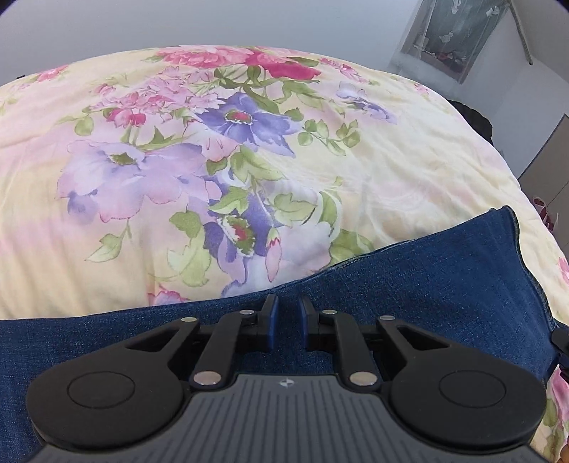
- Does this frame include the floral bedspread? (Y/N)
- Y
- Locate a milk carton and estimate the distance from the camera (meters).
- Not visible
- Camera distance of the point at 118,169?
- 0.177 metres
